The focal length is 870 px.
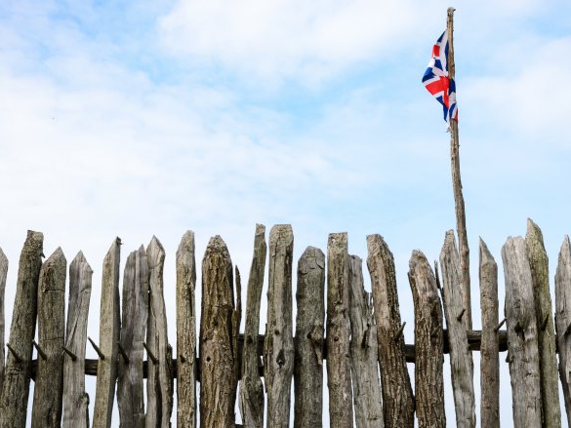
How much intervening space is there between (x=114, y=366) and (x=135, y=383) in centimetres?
23

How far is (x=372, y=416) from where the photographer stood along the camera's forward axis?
7200mm

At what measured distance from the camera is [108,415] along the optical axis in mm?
7322

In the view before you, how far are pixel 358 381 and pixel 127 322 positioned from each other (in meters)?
2.03

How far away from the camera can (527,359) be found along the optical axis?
7405 millimetres

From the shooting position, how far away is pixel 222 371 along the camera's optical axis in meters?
7.14

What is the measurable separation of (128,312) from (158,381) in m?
0.66

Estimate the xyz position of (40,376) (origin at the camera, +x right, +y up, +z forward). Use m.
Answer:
(-2.07, -1.38, 7.46)

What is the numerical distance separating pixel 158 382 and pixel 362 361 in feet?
5.61

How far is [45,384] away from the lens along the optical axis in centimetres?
743

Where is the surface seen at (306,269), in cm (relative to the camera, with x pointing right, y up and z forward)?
(18, -47, 744)

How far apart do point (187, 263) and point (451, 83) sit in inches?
246

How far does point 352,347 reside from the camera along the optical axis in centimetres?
734

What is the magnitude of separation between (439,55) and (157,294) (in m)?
6.53

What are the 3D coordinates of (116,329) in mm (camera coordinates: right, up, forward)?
(-1430, -976, 7442)

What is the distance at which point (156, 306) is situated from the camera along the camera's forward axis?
24.4 ft

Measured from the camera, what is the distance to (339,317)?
7314 millimetres

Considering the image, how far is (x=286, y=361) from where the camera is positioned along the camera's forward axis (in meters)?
7.19
